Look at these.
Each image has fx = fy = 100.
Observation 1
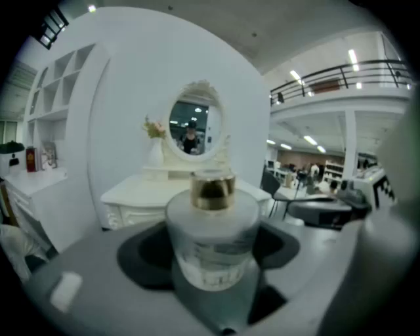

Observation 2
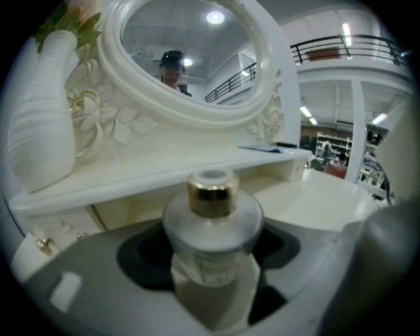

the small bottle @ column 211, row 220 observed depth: 76 mm
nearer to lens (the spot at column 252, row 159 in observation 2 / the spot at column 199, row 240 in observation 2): the spot at column 199, row 240 in observation 2
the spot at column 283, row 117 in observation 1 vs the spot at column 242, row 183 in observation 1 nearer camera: the spot at column 242, row 183 in observation 1
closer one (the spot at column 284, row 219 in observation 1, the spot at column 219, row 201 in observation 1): the spot at column 219, row 201 in observation 1
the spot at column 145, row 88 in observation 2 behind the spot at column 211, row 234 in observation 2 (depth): 48 mm
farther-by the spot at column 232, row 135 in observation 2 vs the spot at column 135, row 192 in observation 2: 172 mm
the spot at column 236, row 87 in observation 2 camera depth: 2760 mm
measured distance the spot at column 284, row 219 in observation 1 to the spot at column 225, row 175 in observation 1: 2047 mm
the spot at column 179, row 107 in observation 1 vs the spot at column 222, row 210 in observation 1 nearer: the spot at column 222, row 210 in observation 1
